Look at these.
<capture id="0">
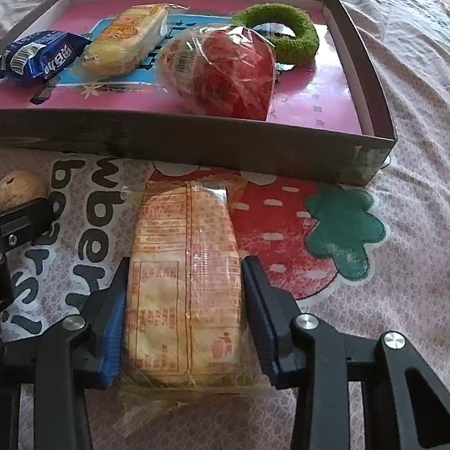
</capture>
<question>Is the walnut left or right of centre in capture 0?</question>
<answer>Left.</answer>
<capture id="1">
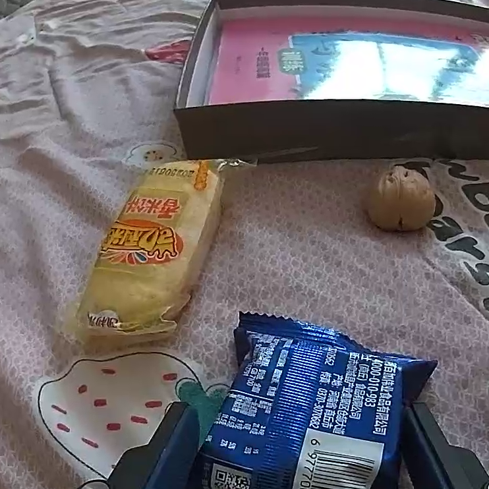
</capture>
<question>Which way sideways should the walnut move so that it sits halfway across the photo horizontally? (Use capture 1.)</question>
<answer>Left.</answer>
